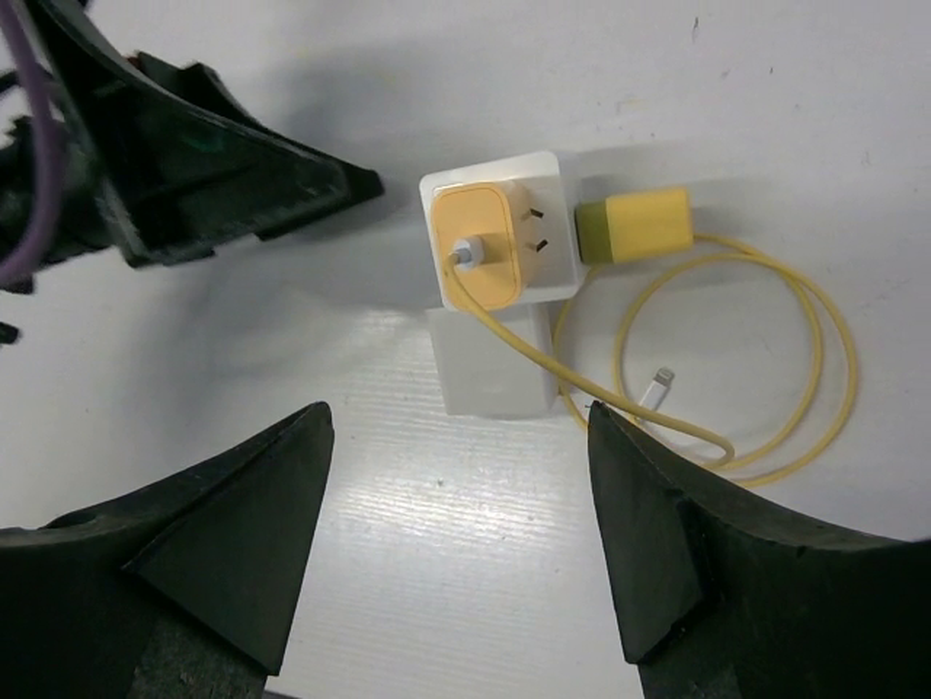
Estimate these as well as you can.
the yellow boxy plastic plug at (645, 224) → the white socket block at (547, 175) length: 0.045 m
breadth of the yellow boxy plastic plug at (645, 224): 0.026 m
the yellow boxy plastic plug at (645, 224) longest dimension: 0.044 m
depth to the yellow boxy plastic plug at (645, 224): 0.229 m
